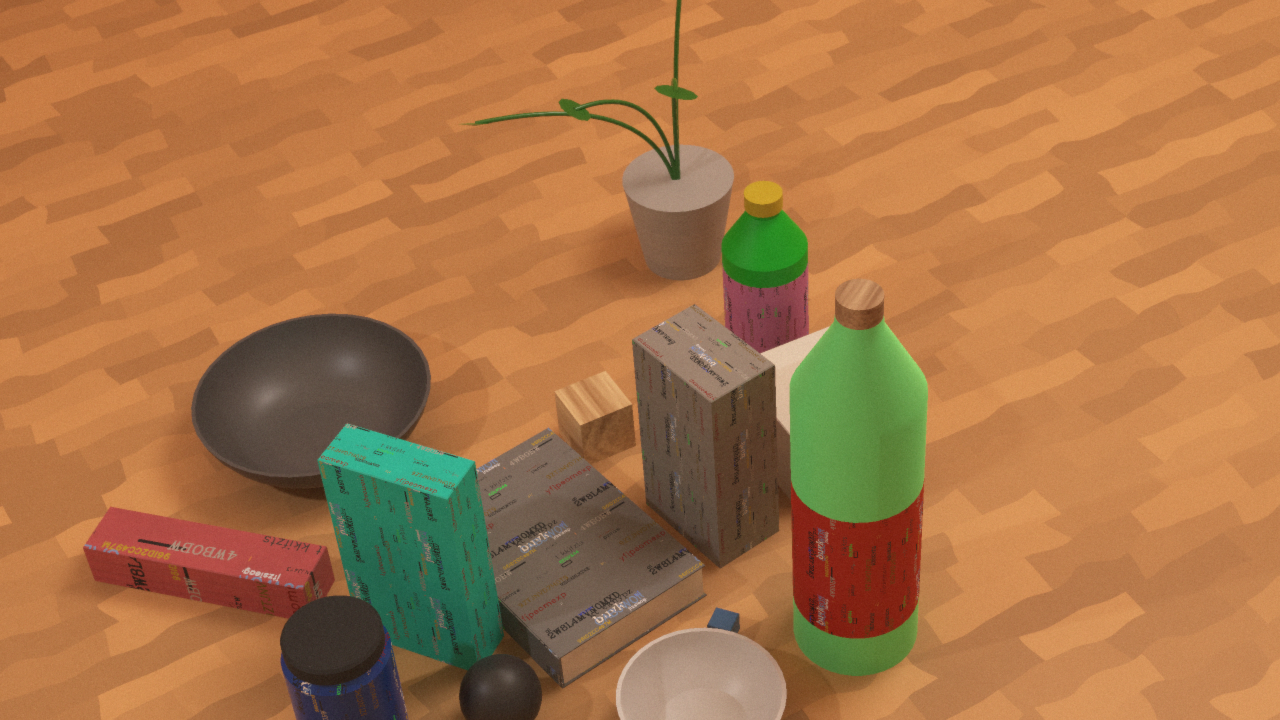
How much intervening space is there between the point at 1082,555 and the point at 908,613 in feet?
0.554

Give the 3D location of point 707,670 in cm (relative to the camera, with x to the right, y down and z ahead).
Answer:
(4.7, 21.6, 139.1)

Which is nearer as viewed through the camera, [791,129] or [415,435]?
[415,435]

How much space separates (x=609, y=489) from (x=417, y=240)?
1.311ft

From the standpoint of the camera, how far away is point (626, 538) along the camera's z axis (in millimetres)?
1460

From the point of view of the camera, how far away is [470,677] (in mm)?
1350

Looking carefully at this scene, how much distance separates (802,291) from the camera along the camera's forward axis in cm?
157.9

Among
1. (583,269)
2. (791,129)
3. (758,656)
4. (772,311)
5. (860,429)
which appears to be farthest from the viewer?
(791,129)

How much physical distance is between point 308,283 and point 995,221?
1.993 ft

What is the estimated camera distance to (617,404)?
1.549 meters

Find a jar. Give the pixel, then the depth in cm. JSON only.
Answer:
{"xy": [340, 662], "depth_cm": 128.2}

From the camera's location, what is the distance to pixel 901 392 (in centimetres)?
124.0

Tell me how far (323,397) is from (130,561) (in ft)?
0.761

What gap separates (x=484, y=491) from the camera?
1.505 meters

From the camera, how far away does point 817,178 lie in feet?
5.983

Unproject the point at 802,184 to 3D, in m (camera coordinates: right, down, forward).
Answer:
(0.148, -0.160, 1.818)

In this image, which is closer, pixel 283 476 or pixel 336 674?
pixel 336 674

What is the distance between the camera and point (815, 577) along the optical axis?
1343 millimetres
